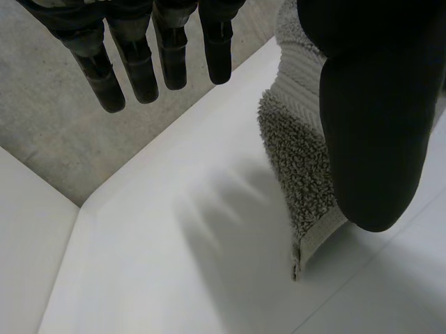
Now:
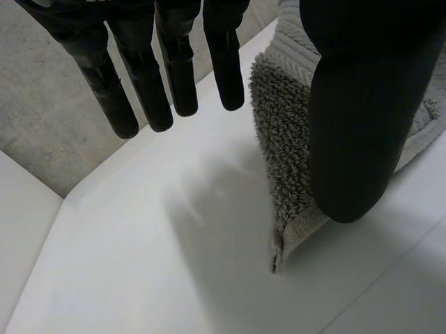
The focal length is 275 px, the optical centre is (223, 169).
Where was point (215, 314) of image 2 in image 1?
[225, 313]
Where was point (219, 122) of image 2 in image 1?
[225, 140]
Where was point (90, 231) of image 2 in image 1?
[109, 240]
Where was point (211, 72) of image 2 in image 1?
[216, 86]
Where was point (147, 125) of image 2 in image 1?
[156, 137]
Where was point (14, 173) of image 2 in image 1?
[35, 185]
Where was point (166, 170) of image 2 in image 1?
[177, 184]
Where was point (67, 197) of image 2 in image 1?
[84, 206]
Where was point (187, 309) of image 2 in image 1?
[201, 310]
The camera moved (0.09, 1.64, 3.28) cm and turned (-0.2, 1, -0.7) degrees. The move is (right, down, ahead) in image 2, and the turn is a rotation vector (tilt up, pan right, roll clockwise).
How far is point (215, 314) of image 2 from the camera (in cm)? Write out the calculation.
Same point in image 1: (225, 313)
Lens distortion: small
Without the rotation = (225, 313) rotated by (0.2, -1, 0.7) degrees = (218, 312)
Disparity in x = 218 - 215 = 3 px, too small to triangulate
Estimated depth ≈ 14.7 cm
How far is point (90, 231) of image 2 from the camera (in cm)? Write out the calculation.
Same point in image 1: (109, 240)
Lens distortion: small
Without the rotation = (109, 240) rotated by (0.2, -1, 0.7) degrees = (103, 238)
Disparity in x = 103 - 90 = 13 px
Pixels from centre = 103 - 223 = -120 px
Depth = (focal length · move right - pixels from centre · move ahead) / disparity = (275 · 0.09 - (-120) · 3.28) / 13 = (24.75 - (-393.6)) / 13 = 418.35 / 13 = 32.2 cm
